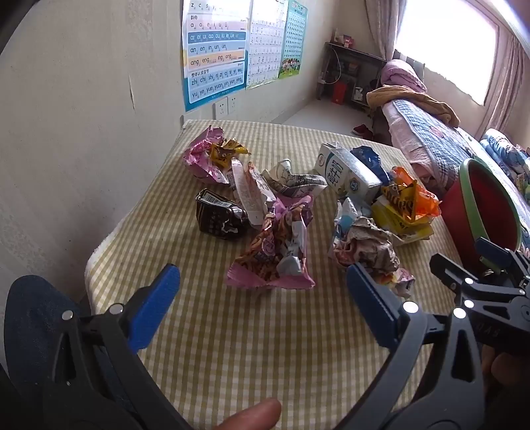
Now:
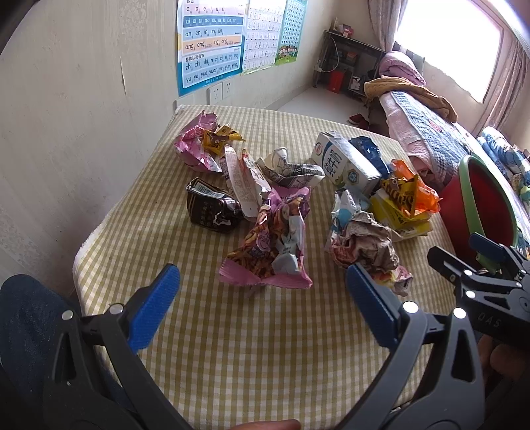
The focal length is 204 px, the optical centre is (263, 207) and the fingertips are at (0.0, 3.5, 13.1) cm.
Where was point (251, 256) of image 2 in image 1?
[257, 260]
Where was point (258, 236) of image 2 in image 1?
[264, 241]
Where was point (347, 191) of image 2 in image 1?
[348, 198]
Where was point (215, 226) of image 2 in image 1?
[223, 234]
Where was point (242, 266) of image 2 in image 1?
[248, 270]
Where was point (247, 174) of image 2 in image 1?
[253, 185]
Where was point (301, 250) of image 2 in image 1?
[304, 253]
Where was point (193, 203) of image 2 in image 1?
[202, 212]
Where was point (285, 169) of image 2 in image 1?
[289, 179]
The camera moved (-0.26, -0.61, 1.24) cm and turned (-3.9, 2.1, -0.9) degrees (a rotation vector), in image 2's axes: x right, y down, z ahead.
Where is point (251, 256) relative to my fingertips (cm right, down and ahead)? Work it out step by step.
In image 1: (257, 260)
Lens distortion: small
Without the rotation = (257, 260) rotated by (3.9, -2.1, 0.9) degrees = (249, 245)
Shift in y = 245 - 256 = -11 px
Pixels from centre = 245 - 207 = 38 px
Depth = (focal length * move down - pixels from centre * move ahead) / shift = (204 * (-0.61) - 38 * 1.24) / (-11) = (-124.44 - 47.12) / (-11) = -171.56 / (-11) = 15.6 cm
Right of the camera = (x - centre x) * depth / focal length = (251 - 263) * 15.6 / 204 = -0.9 cm
Down from the camera = (y - centre y) * depth / focal length = (256 - 207) * 15.6 / 204 = 3.7 cm
From the fingertips = (right, down, depth) - fingertips = (-0.9, 3.7, 15.6) - (0.0, 3.5, 13.1) = (-0.9, 0.2, 2.5) cm
Would the fingertips close on that exact spot? no
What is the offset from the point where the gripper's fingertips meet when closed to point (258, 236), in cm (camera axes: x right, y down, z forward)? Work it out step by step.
In image 1: (264, 241)
Lens distortion: small
Without the rotation = (264, 241) rotated by (3.9, -2.1, 0.9) degrees = (256, 227)
Shift in y = 227 - 236 = -9 px, too small to triangulate
Depth: about 16.4 cm
Right of the camera = (x - centre x) * depth / focal length = (258 - 263) * 16.4 / 204 = -0.4 cm
Down from the camera = (y - centre y) * depth / focal length = (236 - 207) * 16.4 / 204 = 2.3 cm
From the fingertips = (right, down, depth) - fingertips = (-0.4, 2.3, 16.4) - (0.0, 3.5, 13.1) = (-0.4, -1.2, 3.3) cm
Would the fingertips close on that exact spot? no
